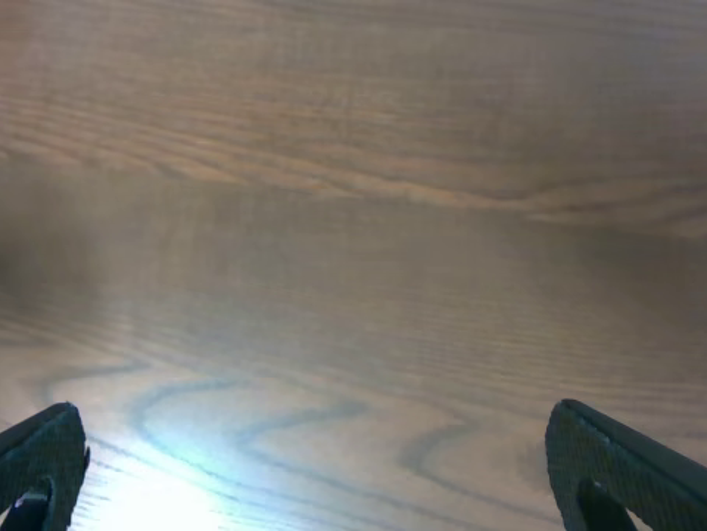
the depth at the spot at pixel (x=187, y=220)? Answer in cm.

Maybe 43.9 cm.

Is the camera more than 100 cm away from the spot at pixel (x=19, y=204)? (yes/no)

No.

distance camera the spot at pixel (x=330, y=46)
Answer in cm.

It's 47.8 cm away.

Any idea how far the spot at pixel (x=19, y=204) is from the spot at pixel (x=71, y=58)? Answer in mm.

About 172 mm.

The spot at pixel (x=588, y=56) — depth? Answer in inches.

The camera is 18.2 in from the spot at pixel (x=588, y=56).

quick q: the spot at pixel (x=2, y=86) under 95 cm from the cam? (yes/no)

Yes.

